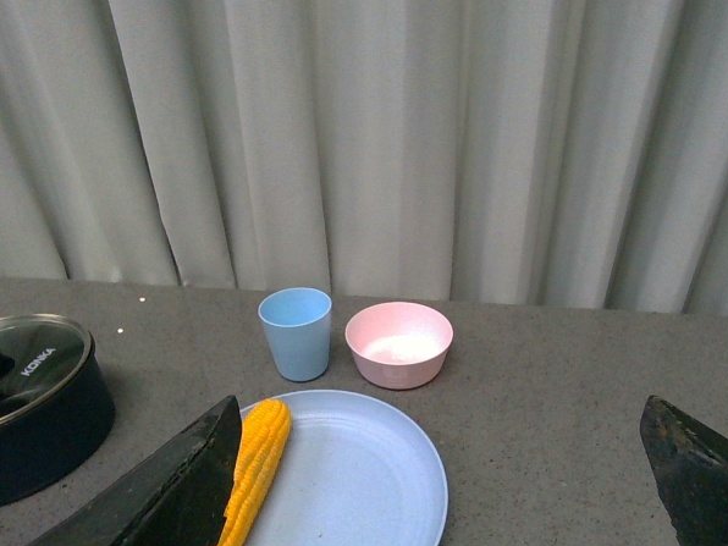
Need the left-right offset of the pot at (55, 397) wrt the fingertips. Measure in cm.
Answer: 28.7 cm to the left to line up with the pot.
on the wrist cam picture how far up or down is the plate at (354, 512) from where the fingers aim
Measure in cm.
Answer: 27.6 cm down.
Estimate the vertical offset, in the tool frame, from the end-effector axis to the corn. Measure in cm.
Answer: You need 23.6 cm down.
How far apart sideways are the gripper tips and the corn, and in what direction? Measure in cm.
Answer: 11.7 cm to the left, more or less.
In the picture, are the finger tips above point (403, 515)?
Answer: Yes.
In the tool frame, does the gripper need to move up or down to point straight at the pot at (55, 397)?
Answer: In gripper coordinates, the vertical direction toward the pot at (55, 397) is down.
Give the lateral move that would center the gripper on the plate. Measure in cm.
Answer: Close to 3.8 cm to the left.
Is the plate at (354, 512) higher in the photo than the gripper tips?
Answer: No.
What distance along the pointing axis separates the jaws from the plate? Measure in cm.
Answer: Still 17.7 cm.
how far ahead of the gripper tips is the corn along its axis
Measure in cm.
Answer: Close to 23.5 cm.
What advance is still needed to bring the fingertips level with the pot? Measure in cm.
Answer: That'd be 22.8 cm.
